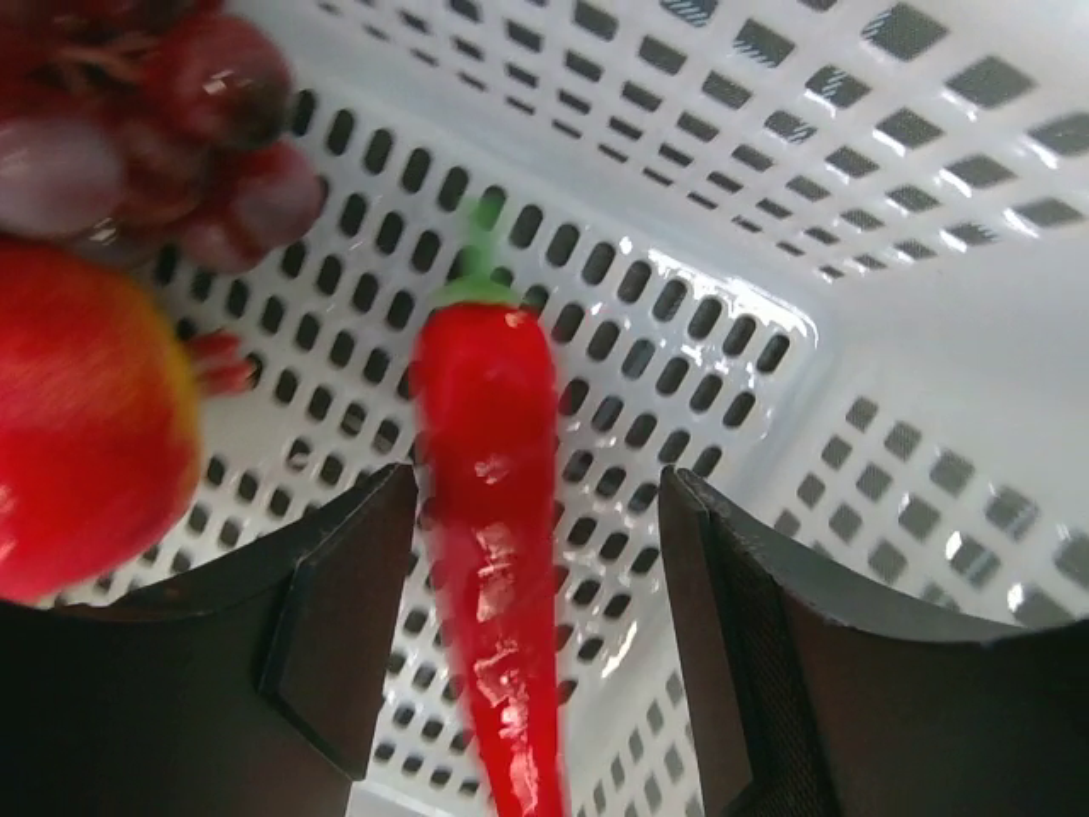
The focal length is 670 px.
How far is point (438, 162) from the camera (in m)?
0.15
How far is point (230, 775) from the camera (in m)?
0.07
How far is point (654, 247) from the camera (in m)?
0.16
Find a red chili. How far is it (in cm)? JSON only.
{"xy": [485, 373], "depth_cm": 13.5}
